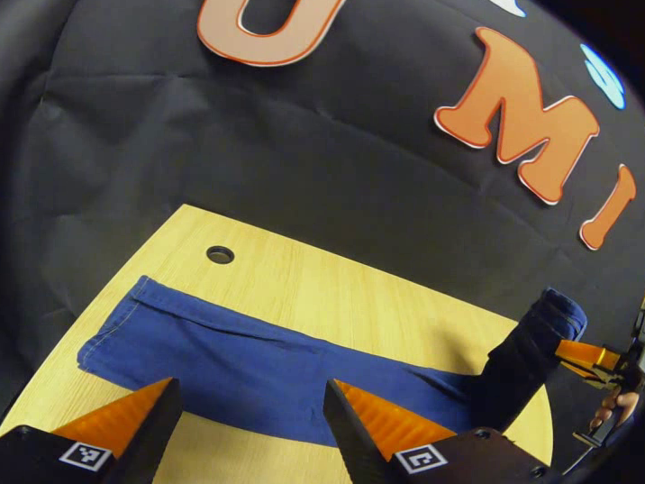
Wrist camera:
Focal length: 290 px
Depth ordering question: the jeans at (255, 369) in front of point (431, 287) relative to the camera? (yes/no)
yes
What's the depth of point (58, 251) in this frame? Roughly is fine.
about 17 in
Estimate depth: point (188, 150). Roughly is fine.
about 20 in
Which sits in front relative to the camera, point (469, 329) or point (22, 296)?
point (22, 296)
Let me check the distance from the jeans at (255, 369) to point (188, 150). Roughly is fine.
about 19 in
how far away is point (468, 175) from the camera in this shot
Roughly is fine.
about 20 in
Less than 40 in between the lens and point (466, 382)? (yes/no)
yes
